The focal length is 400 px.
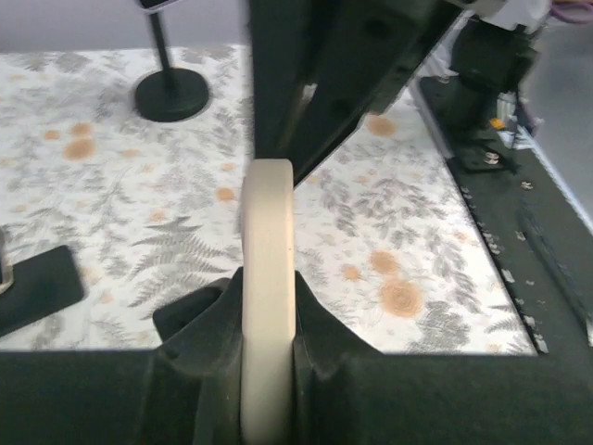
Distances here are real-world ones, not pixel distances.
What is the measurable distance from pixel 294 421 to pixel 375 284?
0.340 metres

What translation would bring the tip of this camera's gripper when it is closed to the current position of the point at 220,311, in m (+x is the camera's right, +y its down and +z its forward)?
(-0.010, 0.002, -0.049)

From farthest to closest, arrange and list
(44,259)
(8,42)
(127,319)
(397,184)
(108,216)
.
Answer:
(8,42)
(397,184)
(108,216)
(44,259)
(127,319)

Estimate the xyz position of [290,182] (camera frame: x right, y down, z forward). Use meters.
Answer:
(-0.002, -0.010, 0.103)

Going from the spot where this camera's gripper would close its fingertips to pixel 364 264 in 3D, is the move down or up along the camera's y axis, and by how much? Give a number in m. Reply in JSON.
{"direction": "down", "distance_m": 0.024}

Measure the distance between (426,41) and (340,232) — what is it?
31.0 centimetres

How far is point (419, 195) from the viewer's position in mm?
485

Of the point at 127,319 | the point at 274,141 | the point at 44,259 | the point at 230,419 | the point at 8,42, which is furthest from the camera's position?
the point at 8,42

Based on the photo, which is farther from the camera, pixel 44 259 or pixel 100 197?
pixel 100 197

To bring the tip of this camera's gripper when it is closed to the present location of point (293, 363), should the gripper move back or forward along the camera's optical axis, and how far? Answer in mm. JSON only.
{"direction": "back", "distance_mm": 69}

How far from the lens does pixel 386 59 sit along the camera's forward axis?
0.113 metres

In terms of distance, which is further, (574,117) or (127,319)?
(574,117)

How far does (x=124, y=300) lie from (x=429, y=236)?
1.074 ft

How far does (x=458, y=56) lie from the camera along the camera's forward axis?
474 millimetres

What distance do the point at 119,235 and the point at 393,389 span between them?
0.443m

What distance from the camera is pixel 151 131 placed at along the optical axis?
1.749ft

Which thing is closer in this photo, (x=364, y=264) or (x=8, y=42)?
(x=364, y=264)

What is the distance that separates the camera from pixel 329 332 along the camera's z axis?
87 mm

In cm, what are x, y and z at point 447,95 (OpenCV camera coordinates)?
(20.9, -17.5, 56.1)

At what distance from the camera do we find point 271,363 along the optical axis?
8.3 centimetres

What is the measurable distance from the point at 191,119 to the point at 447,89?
0.375 metres

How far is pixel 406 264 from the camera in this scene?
42.4cm

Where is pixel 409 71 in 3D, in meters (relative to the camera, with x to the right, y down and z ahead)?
(0.042, -0.056, 0.150)

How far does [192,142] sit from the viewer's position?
0.523 meters

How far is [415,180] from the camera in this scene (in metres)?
0.499

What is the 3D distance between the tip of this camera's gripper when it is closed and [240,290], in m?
0.033

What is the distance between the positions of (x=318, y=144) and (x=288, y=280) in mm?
69
